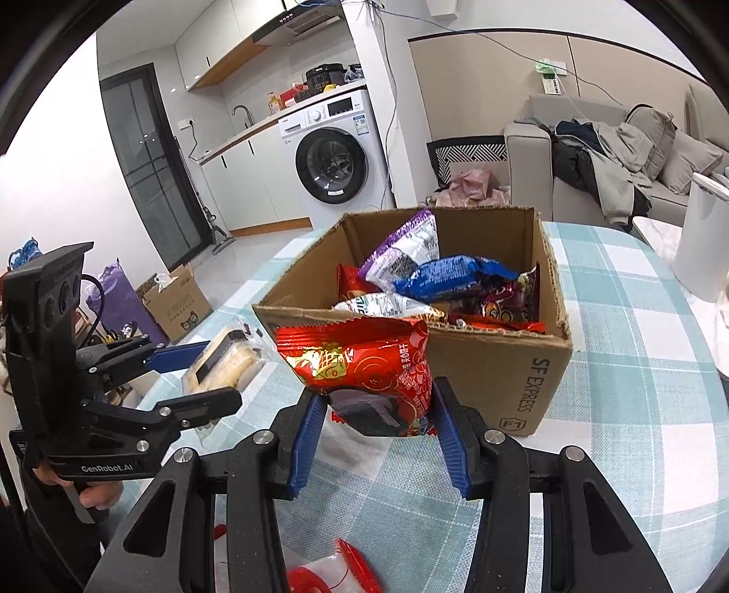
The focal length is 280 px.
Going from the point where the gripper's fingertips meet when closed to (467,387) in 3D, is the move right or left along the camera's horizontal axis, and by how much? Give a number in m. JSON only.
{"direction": "right", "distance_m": 0.049}

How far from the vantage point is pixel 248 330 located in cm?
19.3

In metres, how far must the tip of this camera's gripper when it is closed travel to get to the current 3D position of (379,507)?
0.095

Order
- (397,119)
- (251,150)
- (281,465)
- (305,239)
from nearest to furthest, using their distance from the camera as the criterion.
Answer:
(281,465), (305,239), (397,119), (251,150)

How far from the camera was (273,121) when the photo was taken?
4.684 ft

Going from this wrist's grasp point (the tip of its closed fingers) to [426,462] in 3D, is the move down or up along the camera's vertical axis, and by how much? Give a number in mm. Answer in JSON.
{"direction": "down", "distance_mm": 65}

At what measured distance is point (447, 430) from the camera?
0.093 metres

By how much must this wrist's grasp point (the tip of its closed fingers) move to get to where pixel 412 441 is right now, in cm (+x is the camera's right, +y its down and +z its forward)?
(2.4, 5.5, 6.0)

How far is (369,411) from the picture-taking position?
111 mm

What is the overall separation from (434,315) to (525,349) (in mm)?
75

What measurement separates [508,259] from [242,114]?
284.8cm

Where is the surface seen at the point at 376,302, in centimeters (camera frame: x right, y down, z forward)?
(-0.1, -1.0, 20.9)

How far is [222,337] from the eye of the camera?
189 millimetres

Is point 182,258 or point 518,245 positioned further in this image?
point 182,258

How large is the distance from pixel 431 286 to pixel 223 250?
2.634 metres

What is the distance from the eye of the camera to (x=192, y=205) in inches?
79.24

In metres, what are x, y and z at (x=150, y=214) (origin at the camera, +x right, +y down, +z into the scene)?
(-1.941, -0.866, 1.672)

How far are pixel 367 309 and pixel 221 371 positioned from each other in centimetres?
11.5

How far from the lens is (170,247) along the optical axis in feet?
6.333

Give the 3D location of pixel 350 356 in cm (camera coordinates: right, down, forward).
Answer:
(-1.0, 1.5, 10.0)

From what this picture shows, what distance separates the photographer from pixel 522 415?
148 mm

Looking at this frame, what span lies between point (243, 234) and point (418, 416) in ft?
8.873

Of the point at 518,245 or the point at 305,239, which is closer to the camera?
the point at 518,245

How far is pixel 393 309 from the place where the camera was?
20.3 centimetres

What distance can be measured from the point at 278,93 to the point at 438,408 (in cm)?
259.4

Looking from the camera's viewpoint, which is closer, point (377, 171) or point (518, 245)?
point (518, 245)

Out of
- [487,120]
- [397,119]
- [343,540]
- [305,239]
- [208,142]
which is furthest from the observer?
[208,142]
